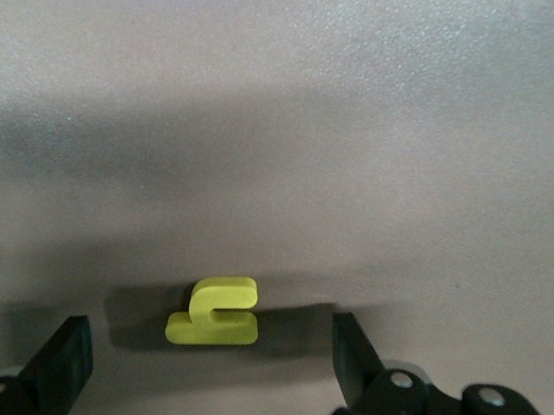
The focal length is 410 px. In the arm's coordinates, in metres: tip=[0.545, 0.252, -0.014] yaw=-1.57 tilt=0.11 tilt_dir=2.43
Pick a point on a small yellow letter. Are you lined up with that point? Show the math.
Small yellow letter: at (213, 312)
Where the gripper would land: (212, 319)
Offset right in the picture ≈ 0.003 m
Offset up in the picture ≈ 0.011 m
Picture right, in the arm's axes = (cos(yaw), sin(yaw)) = (cos(-1.57), sin(-1.57)) = (0.001, -1.000)
Picture up, in the arm's axes = (-sin(yaw), cos(yaw)) = (1.000, 0.001)
Move = offset right · picture right + offset up · picture up = 0.003 · (0.001, -1.000) + 0.011 · (1.000, 0.001) = (0.011, -0.003) m
Goal = tip + move = (0.545, 0.252) + (0.011, -0.003) = (0.556, 0.249) m
Length of the move = √(0.011² + (-0.003)²) = 0.011 m
Lined up (within 0.02 m)? 0.011 < 0.02, so yes
